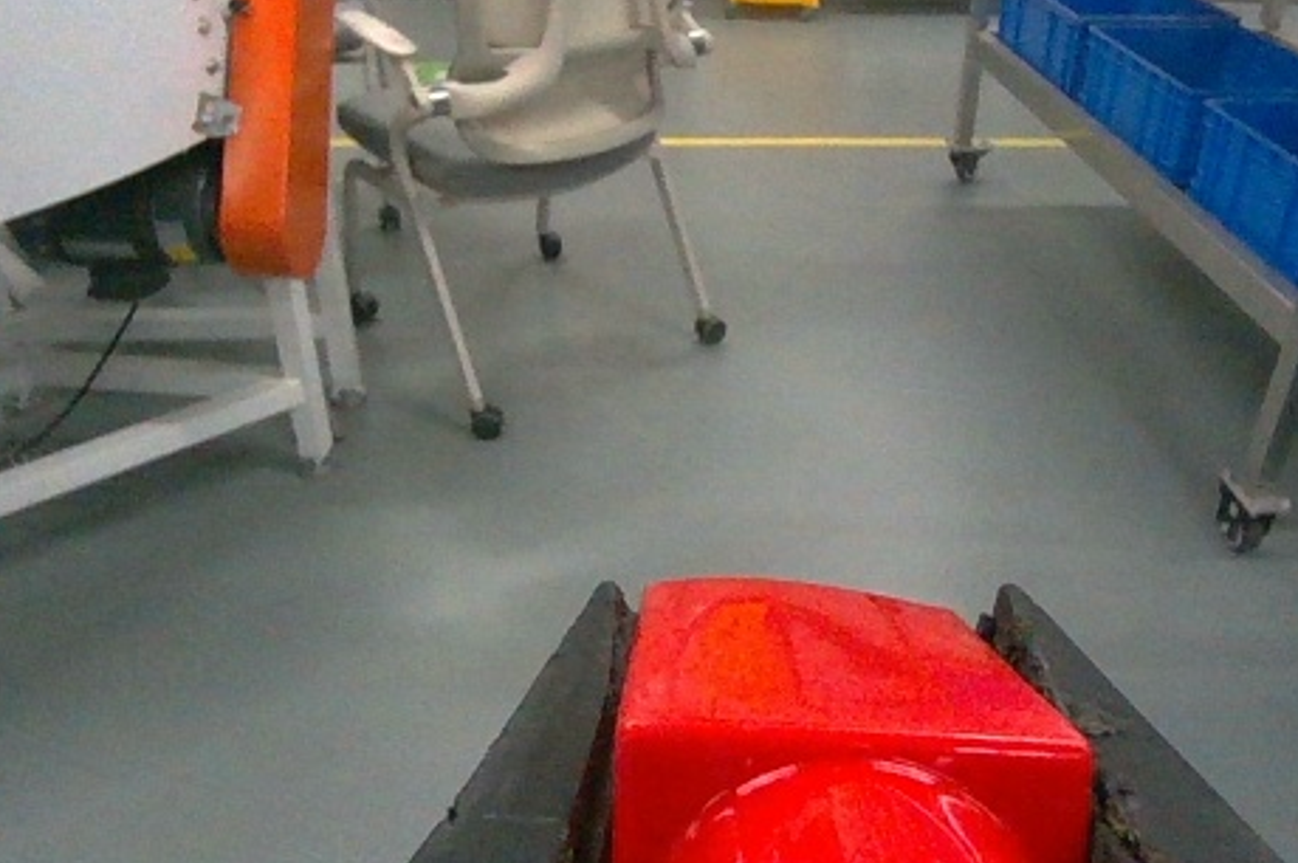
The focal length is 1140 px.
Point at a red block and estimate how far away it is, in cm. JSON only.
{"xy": [842, 782], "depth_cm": 7.3}
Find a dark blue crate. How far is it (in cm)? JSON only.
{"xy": [1149, 77], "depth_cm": 195.9}
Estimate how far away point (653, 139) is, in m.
2.003
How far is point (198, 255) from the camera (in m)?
1.453
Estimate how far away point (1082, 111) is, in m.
2.210
